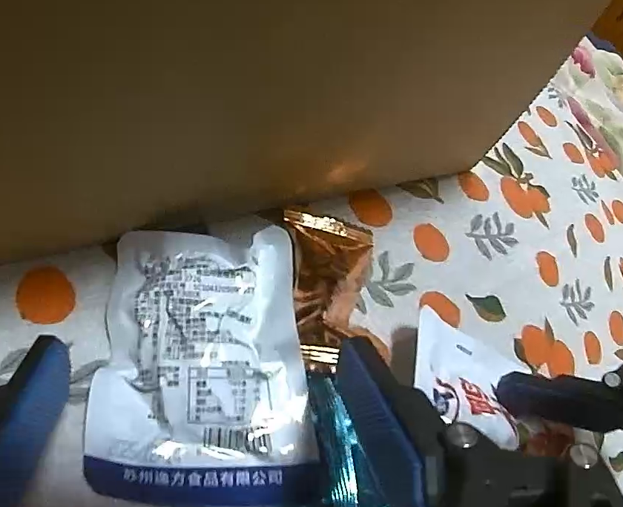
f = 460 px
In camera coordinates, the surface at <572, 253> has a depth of 0.244 m.
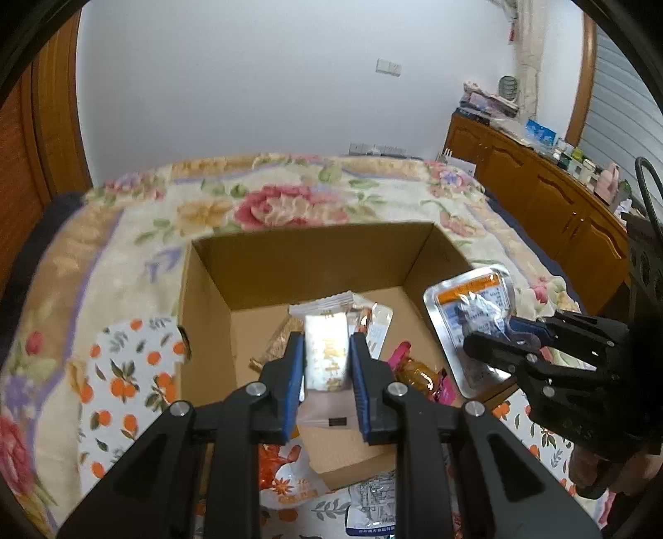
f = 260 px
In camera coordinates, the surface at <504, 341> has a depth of 0.124 m.
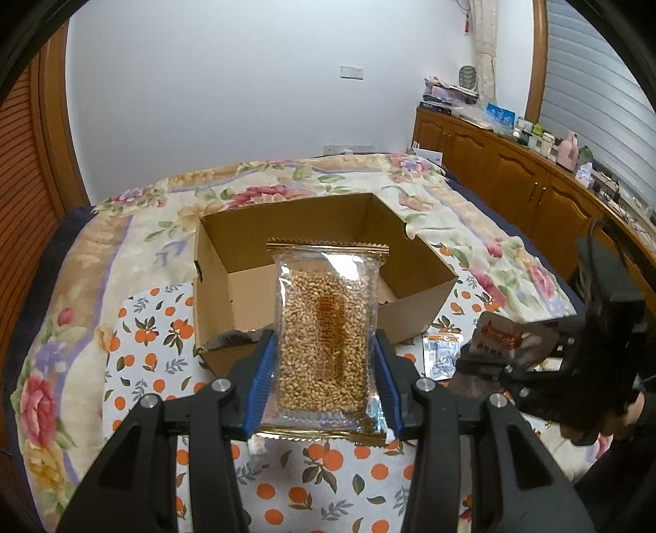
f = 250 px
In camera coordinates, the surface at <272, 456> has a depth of 0.231 m.
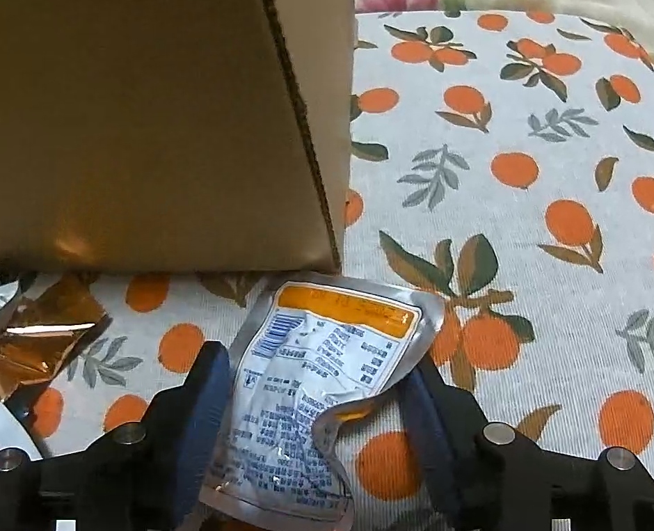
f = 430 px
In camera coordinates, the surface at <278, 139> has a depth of 0.098 m.
